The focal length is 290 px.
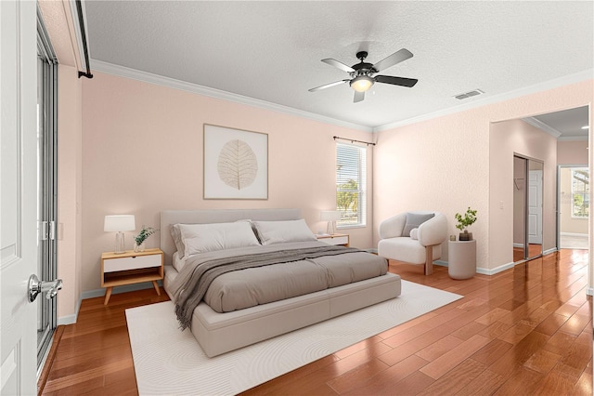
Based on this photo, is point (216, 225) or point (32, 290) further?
point (216, 225)

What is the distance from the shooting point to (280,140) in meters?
5.21

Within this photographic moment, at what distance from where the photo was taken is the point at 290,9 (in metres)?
2.56

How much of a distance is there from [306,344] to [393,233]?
3538mm

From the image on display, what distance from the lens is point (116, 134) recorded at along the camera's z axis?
3.72 metres

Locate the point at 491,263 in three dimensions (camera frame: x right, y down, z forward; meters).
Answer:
(3.11, 1.05, 4.66)

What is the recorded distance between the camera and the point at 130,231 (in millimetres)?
3707

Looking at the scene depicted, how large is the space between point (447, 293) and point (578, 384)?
1.79 m

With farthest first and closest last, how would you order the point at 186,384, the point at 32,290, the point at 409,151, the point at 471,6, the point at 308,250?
1. the point at 409,151
2. the point at 308,250
3. the point at 471,6
4. the point at 186,384
5. the point at 32,290

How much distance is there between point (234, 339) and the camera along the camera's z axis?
2.27 m

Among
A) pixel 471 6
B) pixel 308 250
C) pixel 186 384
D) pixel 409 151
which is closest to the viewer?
pixel 186 384

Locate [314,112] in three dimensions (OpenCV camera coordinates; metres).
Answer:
(0.32, -1.61, 5.49)

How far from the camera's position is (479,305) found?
3303 millimetres

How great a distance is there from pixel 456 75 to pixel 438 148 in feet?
5.83

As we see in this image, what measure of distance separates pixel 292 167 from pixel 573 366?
4261 mm

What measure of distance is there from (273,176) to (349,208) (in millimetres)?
2071

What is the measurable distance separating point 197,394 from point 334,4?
10.2ft

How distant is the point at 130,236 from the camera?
381 centimetres

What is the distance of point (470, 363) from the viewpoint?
7.11 ft

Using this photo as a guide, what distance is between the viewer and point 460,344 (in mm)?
2432

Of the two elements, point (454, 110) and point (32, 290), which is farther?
point (454, 110)

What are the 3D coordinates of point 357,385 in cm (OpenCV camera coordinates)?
(40, 123, 192)

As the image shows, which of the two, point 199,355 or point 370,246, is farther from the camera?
point 370,246
